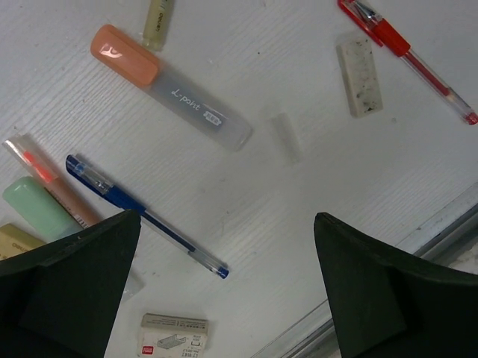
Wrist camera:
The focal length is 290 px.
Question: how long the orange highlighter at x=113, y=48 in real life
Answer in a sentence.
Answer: I'd put the orange highlighter at x=113, y=48 at 11.9 cm.

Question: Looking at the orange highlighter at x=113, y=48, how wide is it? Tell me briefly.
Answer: Around 2.3 cm, I'd say.

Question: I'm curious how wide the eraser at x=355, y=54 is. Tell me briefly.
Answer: Maybe 2.3 cm.

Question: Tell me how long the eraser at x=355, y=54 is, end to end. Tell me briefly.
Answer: Probably 5.3 cm.

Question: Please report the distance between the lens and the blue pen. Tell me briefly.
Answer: Roughly 20.7 cm.

